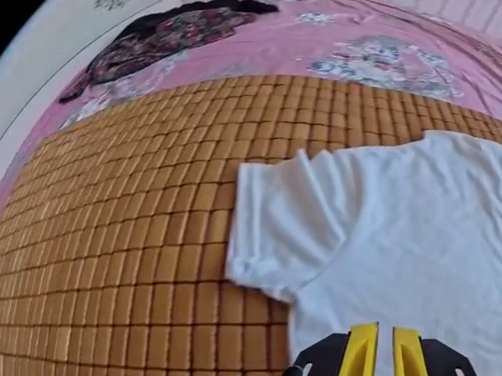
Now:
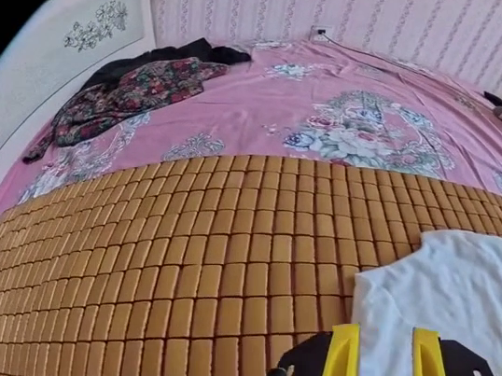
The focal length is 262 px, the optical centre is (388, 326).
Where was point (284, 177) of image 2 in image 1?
[306, 89]
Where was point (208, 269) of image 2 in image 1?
[238, 143]
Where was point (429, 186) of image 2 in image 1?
[436, 105]
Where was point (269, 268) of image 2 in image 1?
[288, 142]
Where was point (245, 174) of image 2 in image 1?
[274, 86]
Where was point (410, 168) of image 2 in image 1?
[419, 91]
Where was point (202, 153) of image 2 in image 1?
[236, 74]
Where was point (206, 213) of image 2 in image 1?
[240, 110]
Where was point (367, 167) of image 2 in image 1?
[380, 87]
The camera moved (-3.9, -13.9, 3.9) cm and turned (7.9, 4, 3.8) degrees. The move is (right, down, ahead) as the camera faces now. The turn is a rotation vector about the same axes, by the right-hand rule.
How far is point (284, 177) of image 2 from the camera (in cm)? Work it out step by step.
Match in image 1: (306, 89)
Lens distortion: too large to triangulate
Depth: about 35.3 cm
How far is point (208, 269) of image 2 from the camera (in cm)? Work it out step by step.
Match in image 1: (238, 143)
Lens distortion: too large to triangulate
Depth: about 25.8 cm
